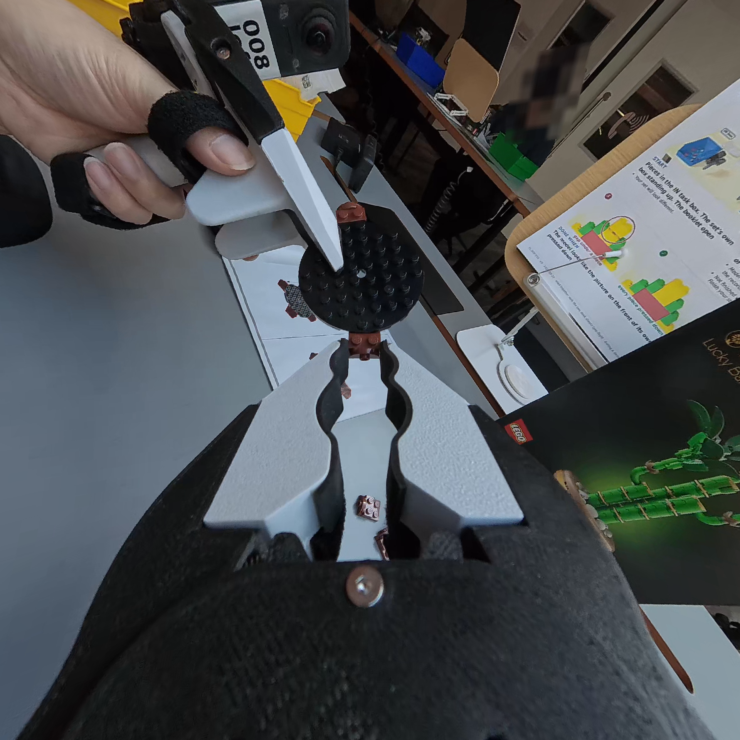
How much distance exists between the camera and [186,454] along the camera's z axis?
20.8cm

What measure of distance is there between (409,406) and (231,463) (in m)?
0.051

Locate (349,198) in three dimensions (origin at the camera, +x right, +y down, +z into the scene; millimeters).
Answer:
(-36, -303, 548)

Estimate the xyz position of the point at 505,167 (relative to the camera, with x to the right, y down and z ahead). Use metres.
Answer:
(0.774, -1.152, 1.769)

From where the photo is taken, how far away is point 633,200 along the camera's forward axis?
339 millimetres

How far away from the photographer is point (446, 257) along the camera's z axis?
8.625 feet

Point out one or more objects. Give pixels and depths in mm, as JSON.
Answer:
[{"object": "plate", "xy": [372, 288], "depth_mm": 156}, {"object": "stand-mounted instruction sheet", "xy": [640, 248], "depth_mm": 336}]

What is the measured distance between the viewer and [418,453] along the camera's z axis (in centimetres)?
7.9

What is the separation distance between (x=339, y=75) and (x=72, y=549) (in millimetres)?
504

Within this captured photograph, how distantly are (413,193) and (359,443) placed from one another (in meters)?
3.404

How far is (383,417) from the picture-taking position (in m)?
0.319

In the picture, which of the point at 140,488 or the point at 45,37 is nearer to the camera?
the point at 45,37

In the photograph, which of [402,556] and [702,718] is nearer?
[402,556]

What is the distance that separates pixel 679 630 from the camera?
1.302 feet

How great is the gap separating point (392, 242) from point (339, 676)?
6.42 inches

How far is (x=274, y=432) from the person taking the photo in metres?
0.085

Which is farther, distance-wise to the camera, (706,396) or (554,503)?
(706,396)

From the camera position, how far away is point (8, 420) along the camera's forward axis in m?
0.171
